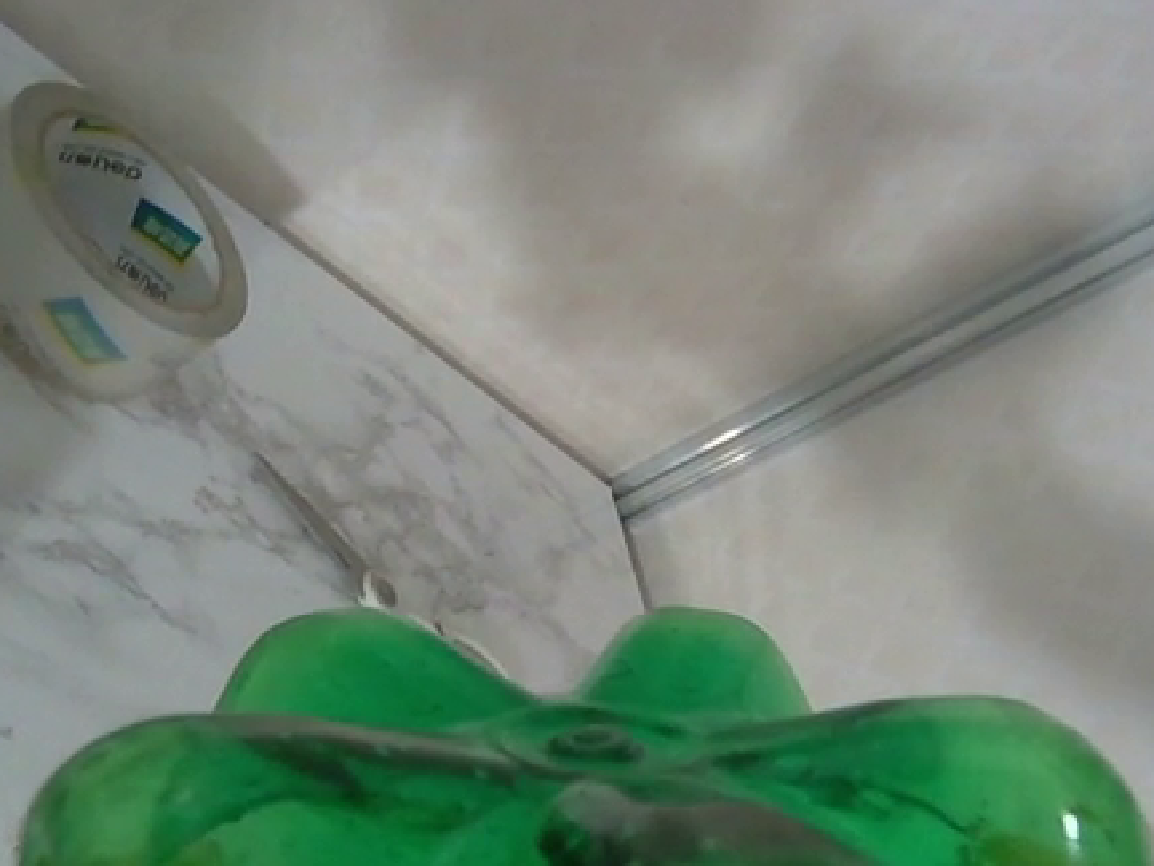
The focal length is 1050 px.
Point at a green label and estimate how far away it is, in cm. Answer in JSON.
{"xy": [150, 223], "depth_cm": 41.3}
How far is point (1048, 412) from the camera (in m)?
0.737
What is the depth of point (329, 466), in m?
0.505
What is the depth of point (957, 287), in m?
0.754
